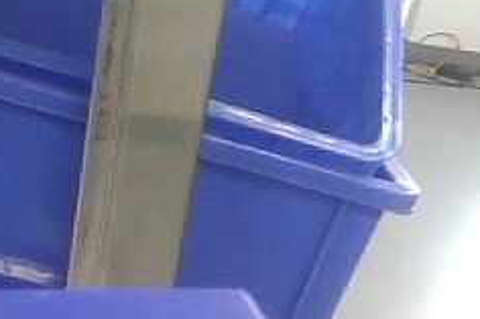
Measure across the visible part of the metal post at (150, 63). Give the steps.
Real size ≈ 6.2 cm
Endpoints: (98, 56), (213, 73)
Size in the image = √((213 − 98)² + (73 − 56)²) = 116 px
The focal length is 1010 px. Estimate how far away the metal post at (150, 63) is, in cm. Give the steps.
Distance = focal length × real size ÷ size in the image = 1010 × 6.2 ÷ 116 = 54.0 cm
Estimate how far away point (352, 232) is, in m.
0.656
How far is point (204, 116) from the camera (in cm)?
54.8
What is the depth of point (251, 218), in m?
0.652
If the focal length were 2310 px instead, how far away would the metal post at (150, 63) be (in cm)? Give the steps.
Distance = focal length × real size ÷ size in the image = 2310 × 6.2 ÷ 116 = 123.5 cm
